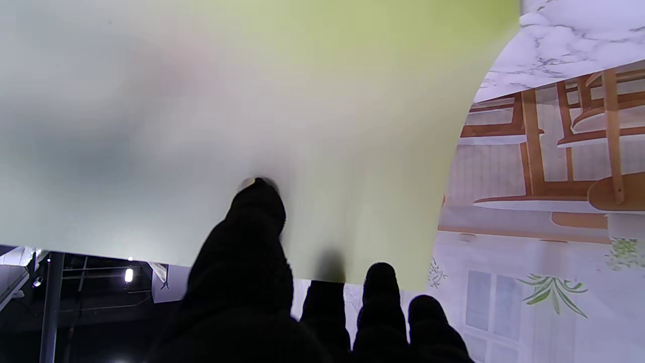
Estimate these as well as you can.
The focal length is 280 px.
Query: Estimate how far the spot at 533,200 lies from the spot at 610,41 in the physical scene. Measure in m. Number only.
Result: 0.293
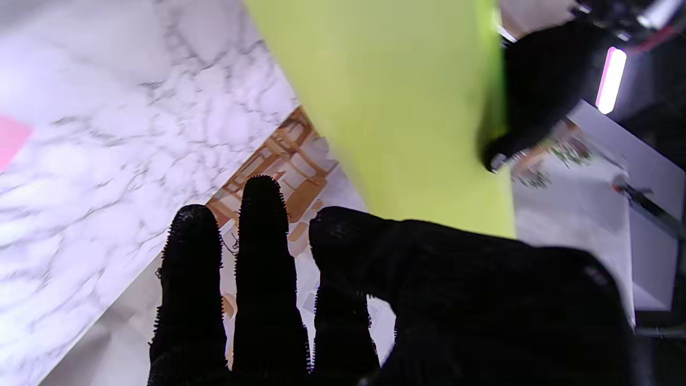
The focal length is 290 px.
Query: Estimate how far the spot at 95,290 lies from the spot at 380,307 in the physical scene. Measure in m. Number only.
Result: 0.497
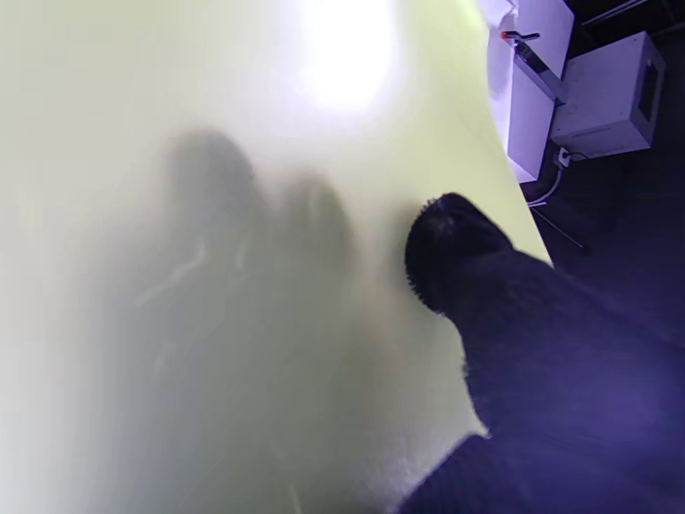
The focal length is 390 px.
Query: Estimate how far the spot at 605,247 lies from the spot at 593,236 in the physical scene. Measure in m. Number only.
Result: 0.085
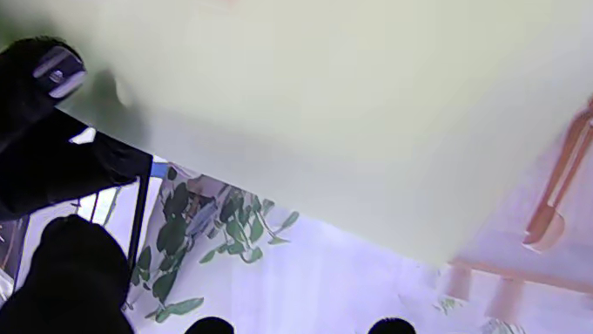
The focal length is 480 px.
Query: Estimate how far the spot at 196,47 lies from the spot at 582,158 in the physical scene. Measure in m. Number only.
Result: 0.507
